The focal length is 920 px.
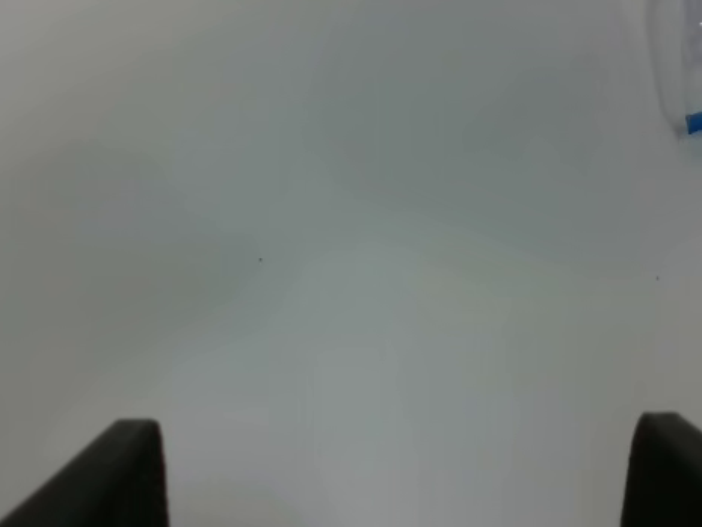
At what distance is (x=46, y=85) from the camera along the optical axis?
0.47 metres

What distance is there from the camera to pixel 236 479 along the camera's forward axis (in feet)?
1.24

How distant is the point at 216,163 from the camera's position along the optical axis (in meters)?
0.45

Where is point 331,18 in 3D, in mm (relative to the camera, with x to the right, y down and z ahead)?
(-11, -133, 497)

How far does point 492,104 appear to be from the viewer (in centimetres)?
48.1

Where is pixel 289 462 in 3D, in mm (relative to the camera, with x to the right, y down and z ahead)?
(-25, 82, 381)

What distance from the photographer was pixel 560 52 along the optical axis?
0.50 m

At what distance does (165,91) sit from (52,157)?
0.213ft

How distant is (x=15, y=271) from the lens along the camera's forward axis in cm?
41.5

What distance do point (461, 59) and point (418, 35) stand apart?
2.7cm

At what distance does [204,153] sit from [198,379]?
0.380 ft

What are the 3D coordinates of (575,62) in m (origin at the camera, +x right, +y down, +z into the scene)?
(0.123, -0.110, 0.501)

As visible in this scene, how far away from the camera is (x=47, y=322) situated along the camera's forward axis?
40.4cm

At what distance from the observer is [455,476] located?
0.38m

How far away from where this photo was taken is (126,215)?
42.9 centimetres

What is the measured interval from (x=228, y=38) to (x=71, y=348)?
18.6 centimetres

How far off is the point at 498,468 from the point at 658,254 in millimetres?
137

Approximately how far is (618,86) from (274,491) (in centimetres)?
28.4
